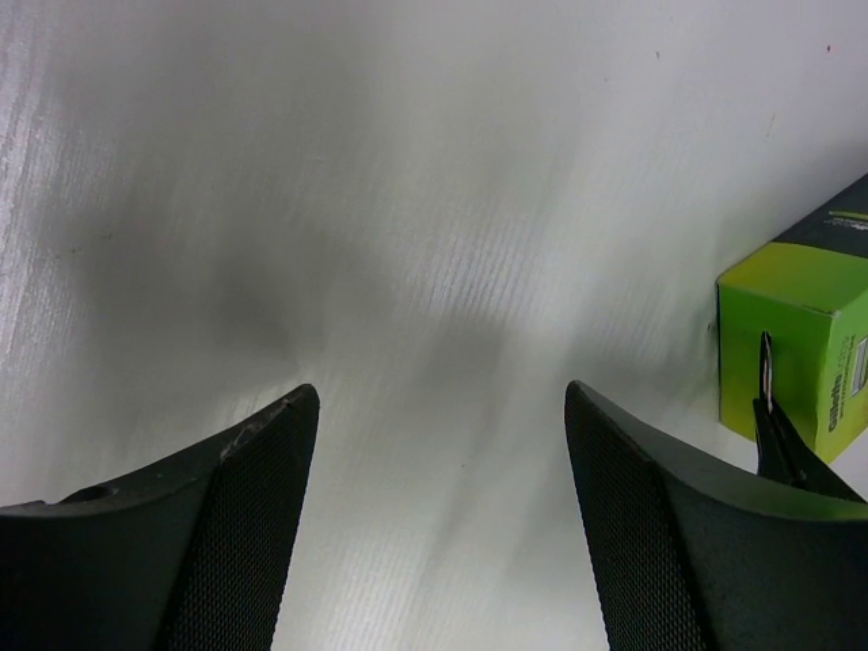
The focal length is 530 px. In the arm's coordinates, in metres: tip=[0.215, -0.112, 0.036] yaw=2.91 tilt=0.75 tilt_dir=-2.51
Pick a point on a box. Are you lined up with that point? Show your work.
Box: pixel (800, 290)
Where the gripper would land if lowered straight down: (389, 359)
Error right in the image ~ 0.177 m
Error up in the image ~ 0.006 m
Image right, in the arm's axes = (cos(yaw), sin(yaw)) = (cos(2.91), sin(2.91)) = (-0.973, 0.230)
Image up, in the arm's axes = (-sin(yaw), cos(yaw)) = (-0.230, -0.973)
Move = error right * image right + error up * image up = 0.177 * (-0.973, 0.230) + 0.006 * (-0.230, -0.973) = (-0.174, 0.035) m
Goal = tip + move = (0.215, -0.112) + (-0.174, 0.035) = (0.041, -0.077) m
Distance to move = sqrt((-0.174)**2 + 0.035**2) = 0.177 m
Lined up (within 0.02 m)? 0.177 >= 0.02, so no
